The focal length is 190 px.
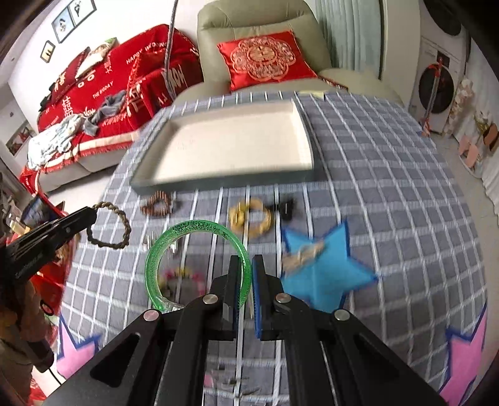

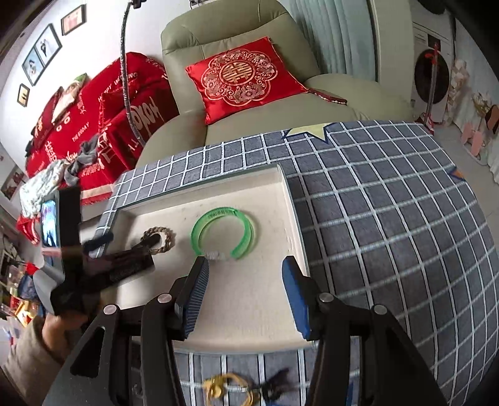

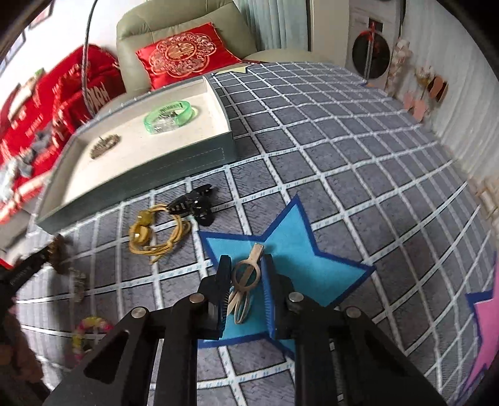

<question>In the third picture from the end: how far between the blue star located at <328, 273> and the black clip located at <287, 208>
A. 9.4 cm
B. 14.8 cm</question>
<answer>A</answer>
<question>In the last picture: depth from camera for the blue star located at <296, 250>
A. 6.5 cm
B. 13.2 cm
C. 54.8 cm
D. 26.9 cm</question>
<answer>B</answer>
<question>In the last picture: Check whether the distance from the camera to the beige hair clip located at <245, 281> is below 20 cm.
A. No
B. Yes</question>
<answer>B</answer>
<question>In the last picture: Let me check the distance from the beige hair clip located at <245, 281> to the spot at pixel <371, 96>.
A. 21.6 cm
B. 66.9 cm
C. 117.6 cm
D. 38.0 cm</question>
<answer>D</answer>
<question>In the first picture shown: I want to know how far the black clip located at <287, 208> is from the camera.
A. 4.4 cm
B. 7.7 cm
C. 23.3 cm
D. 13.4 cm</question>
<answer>C</answer>
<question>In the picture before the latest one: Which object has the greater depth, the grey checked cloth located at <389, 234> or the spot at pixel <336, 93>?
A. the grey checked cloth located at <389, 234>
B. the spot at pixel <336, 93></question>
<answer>B</answer>
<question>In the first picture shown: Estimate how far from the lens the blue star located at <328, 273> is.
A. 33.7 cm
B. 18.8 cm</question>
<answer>B</answer>
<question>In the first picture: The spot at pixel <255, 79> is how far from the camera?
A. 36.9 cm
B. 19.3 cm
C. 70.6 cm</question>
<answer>C</answer>
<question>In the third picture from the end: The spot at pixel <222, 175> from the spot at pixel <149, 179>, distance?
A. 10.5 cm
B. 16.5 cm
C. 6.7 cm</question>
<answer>B</answer>
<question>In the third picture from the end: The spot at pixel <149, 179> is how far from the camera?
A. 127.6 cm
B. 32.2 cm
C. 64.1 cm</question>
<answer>B</answer>
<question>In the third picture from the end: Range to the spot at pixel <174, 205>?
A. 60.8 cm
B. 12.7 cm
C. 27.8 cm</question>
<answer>C</answer>
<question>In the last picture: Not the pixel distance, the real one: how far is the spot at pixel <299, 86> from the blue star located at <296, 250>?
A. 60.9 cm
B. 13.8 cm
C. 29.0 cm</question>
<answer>C</answer>
